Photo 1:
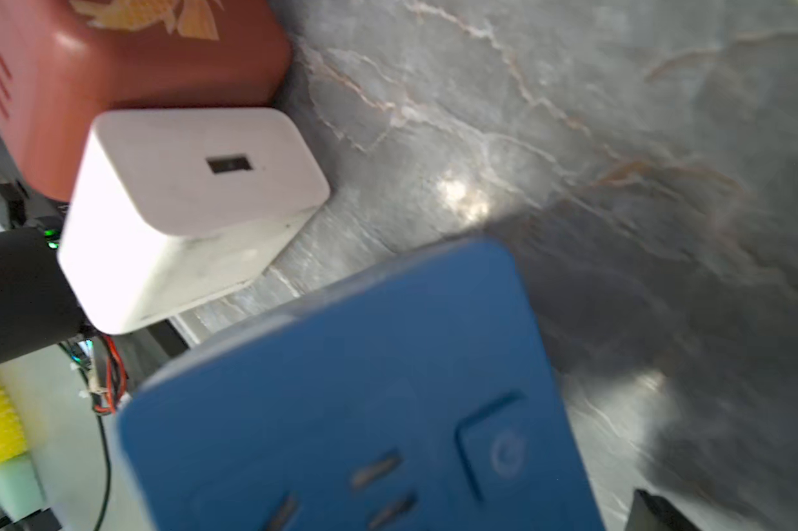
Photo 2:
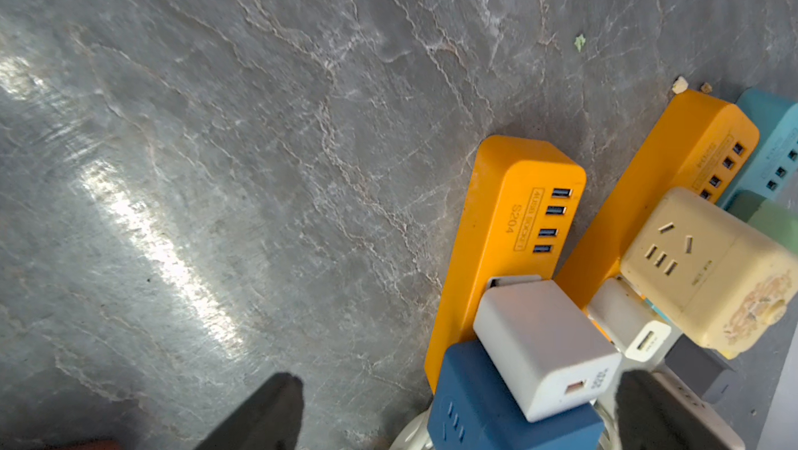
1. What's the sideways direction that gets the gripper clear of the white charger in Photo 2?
left
